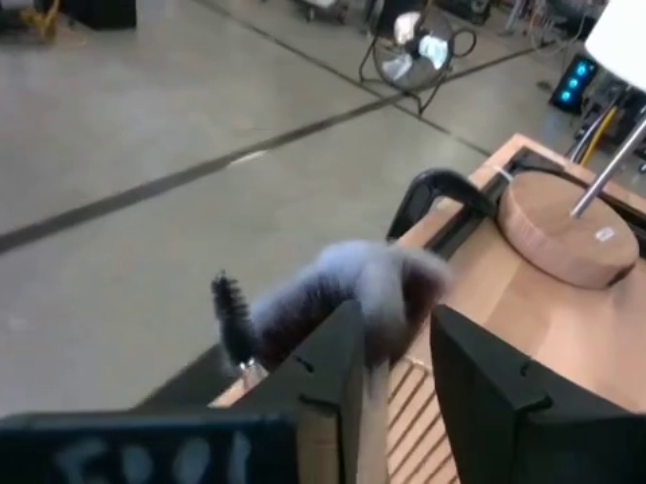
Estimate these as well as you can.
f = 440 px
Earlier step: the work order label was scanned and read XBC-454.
Along the viewing direction, how far away is the black clamp located at (434, 195)? (in m)

0.40 metres.

Please report the distance between the lens and the point at (80, 280). (in m)

1.31 metres.

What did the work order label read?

The work order label read XBC-454.

Depth to the point at (521, 70), please. (in m)

4.13 metres.

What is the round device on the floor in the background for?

Blowing air to cool the area

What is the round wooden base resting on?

The light wooden table

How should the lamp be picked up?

Upright, by its pole or base, not the shade

